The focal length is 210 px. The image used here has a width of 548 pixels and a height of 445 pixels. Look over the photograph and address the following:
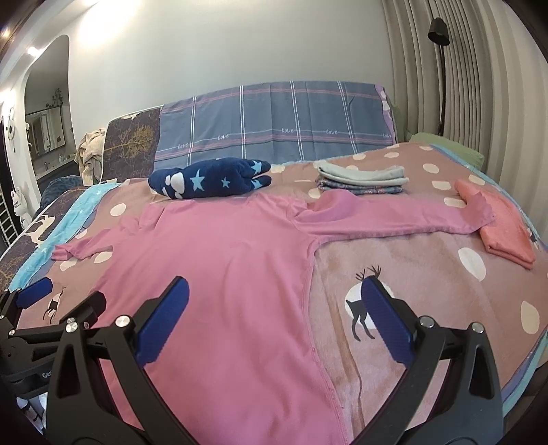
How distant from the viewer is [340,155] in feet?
3.508

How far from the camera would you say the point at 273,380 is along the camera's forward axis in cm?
15.4

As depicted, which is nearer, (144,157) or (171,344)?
(171,344)

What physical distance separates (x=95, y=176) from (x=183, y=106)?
2.605 ft

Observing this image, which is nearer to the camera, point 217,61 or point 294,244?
point 294,244

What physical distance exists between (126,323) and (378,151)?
102.7cm

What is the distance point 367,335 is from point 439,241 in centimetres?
21.5

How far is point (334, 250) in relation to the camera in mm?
319

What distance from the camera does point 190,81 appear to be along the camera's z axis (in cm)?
110.6

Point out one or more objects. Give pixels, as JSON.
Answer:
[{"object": "folded coral garment", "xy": [503, 226]}]

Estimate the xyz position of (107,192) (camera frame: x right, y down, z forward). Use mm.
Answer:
(-690, -103, 670)

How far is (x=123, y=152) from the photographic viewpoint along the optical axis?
1.066 meters

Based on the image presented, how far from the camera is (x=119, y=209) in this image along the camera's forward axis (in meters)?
0.638

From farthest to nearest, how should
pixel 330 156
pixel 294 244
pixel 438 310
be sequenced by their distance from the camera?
1. pixel 330 156
2. pixel 294 244
3. pixel 438 310

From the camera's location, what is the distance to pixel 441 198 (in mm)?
381

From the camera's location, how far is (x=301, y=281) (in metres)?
0.269

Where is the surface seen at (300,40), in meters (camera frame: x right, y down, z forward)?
(0.178, -1.197, 1.050)

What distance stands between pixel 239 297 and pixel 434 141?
118.9cm
